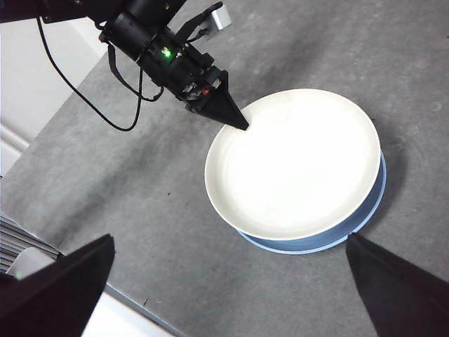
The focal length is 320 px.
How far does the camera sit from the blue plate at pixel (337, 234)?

33.1 centimeters.

